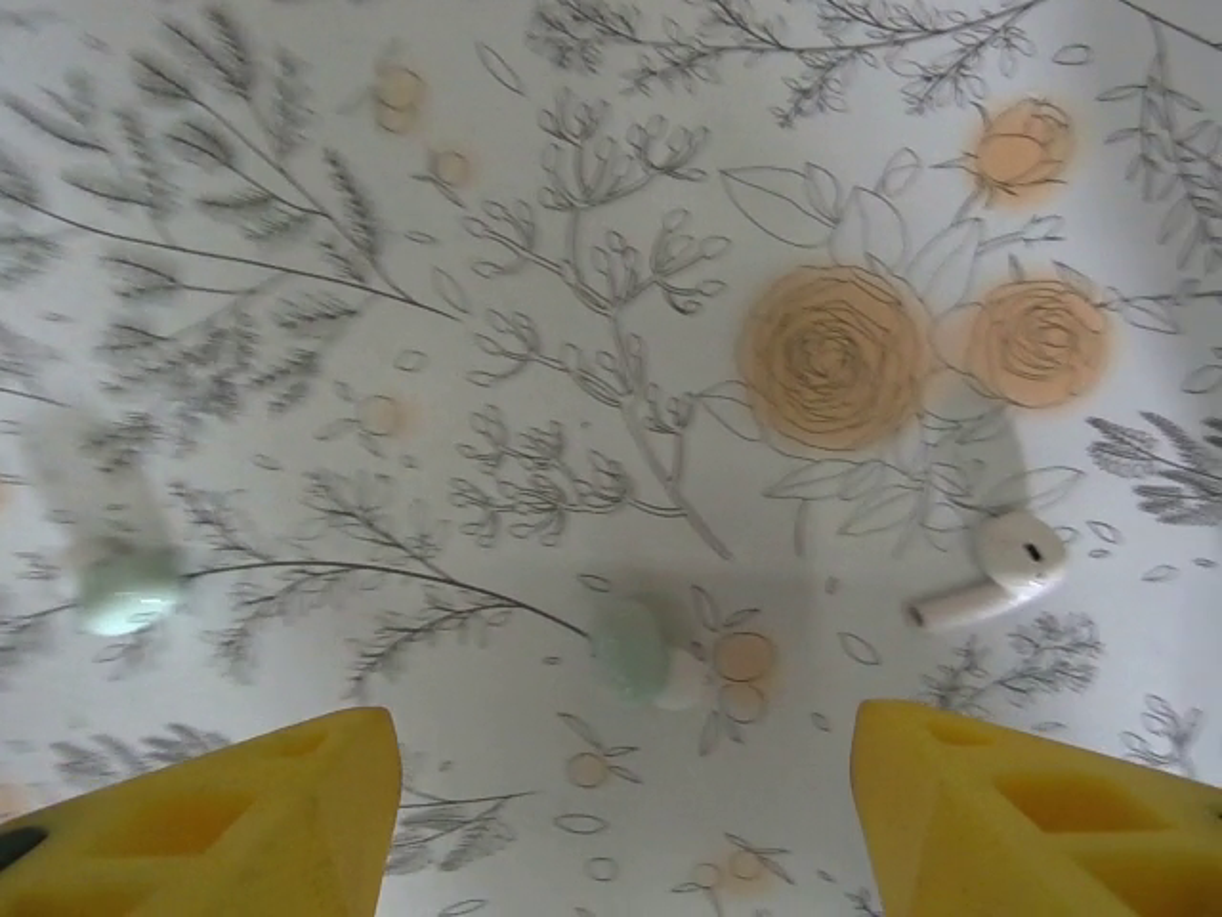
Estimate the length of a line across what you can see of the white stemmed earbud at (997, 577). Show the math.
True size ≈ 2.7 cm
Edges: (953, 627), (1045, 525)
Apparent size = √((1045 − 953)² + (627 − 525)²) = 137 px
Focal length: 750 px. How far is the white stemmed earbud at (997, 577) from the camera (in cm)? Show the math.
Depth = focal length × true size ÷ apparent size = 750 × 2.7 ÷ 137 = 14.8 cm
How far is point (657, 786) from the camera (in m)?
0.16
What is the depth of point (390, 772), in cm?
9.2
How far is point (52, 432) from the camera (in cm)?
16.8
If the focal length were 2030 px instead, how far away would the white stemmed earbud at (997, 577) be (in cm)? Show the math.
Depth = focal length × true size ÷ apparent size = 2030 × 2.7 ÷ 137 = 40.0 cm
